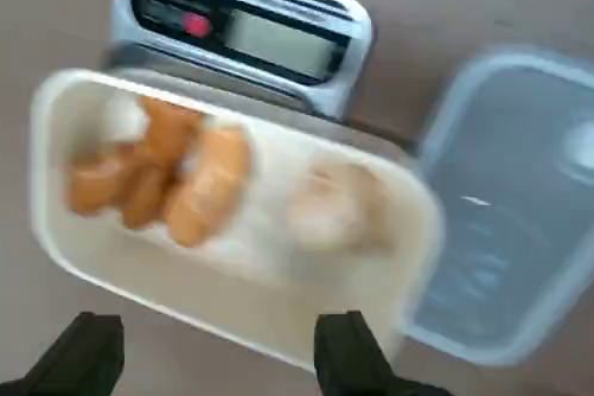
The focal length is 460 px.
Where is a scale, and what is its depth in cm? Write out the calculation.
Pixel: (254, 32)
Edge pixels: (113, 0), (367, 55)
Apparent span = sqrt((367 - 113)^2 + (55 - 0)^2) = 260 px
Actual span ≈ 15.5 cm
Depth = focal length * actual span / apparent span = 460 * 15.5 / 260 = 27.4 cm
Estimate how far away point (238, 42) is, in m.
0.262
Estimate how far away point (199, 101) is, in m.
0.202
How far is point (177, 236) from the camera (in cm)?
26.8
